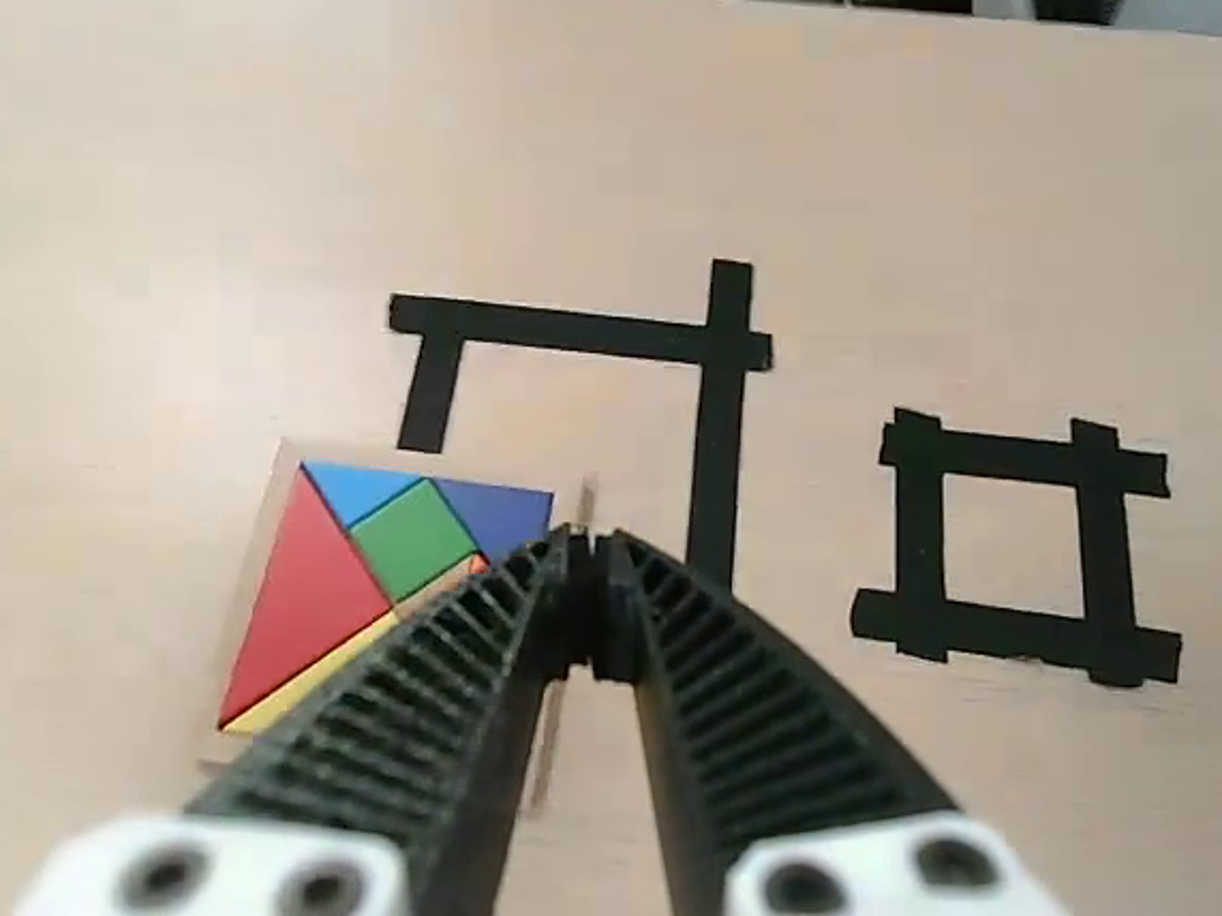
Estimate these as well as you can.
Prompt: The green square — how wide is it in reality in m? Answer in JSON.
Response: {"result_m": 0.035}

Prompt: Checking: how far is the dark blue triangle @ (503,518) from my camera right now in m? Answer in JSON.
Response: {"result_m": 0.369}

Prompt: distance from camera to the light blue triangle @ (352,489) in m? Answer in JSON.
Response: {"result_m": 0.376}

